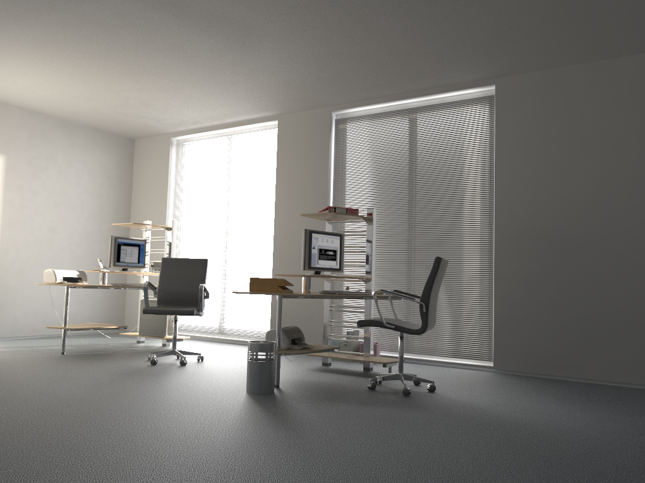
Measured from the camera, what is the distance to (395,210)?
250 inches

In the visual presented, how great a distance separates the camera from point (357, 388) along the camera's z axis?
4.42 metres

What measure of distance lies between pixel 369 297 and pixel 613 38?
3062mm

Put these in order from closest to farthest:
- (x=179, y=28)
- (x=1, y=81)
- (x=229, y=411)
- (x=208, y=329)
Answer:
1. (x=229, y=411)
2. (x=179, y=28)
3. (x=1, y=81)
4. (x=208, y=329)

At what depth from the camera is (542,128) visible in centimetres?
550

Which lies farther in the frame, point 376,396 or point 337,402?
point 376,396

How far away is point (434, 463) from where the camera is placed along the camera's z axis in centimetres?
259

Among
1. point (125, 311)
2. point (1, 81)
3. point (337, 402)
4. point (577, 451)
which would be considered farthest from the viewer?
point (125, 311)

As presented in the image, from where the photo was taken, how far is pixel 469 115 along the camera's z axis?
598 cm

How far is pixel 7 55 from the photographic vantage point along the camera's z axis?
5.57 metres

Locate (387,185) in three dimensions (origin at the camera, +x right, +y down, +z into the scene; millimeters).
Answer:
(747, -639, 6433)

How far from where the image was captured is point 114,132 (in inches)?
331

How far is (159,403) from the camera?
12.0ft

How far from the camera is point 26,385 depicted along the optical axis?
4.13 m

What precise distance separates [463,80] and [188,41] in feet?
9.22

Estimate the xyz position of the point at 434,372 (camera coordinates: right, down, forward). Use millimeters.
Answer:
(1086, 1263, 5413)

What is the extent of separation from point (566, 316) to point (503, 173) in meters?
1.51

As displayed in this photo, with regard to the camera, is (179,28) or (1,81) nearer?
(179,28)

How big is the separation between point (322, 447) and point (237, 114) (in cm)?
537

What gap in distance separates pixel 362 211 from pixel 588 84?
2.67m

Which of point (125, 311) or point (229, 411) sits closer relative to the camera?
point (229, 411)

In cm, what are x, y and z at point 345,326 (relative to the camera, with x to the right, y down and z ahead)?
(23, 84, 555)

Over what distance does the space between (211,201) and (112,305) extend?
86.9 inches
